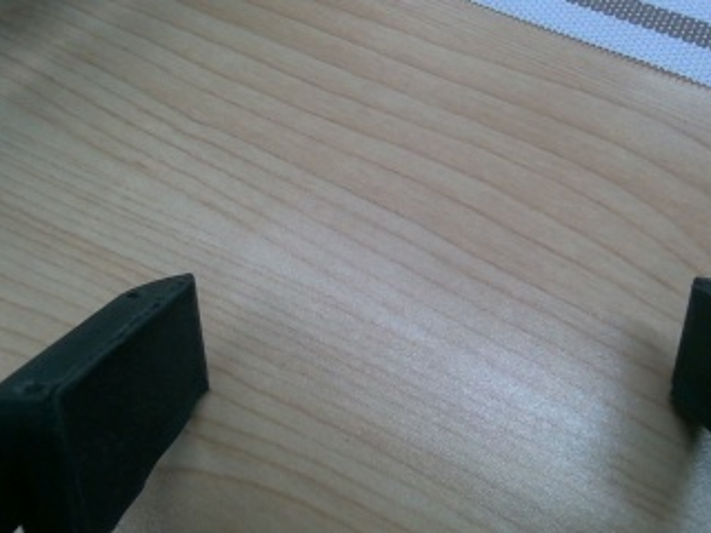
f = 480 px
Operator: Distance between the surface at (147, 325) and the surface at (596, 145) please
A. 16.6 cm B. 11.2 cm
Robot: B.
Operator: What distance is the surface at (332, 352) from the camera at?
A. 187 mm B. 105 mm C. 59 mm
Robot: B.
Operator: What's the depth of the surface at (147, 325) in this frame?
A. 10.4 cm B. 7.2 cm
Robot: B.
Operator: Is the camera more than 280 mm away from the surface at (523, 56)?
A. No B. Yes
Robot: A.
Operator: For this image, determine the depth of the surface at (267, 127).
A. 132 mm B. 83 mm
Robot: A.
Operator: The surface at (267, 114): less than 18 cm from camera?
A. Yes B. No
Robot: A.
